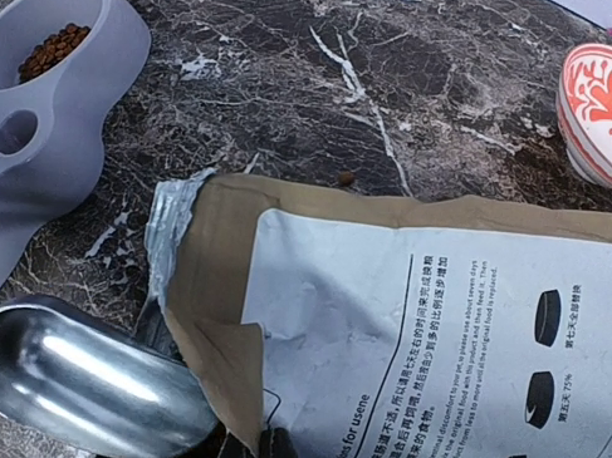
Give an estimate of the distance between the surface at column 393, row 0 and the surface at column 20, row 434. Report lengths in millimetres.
They're about 429 millimeters apart.

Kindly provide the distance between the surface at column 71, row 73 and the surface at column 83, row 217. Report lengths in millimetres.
I get 100 millimeters.

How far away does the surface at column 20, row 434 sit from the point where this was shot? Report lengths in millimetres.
About 205 millimeters.

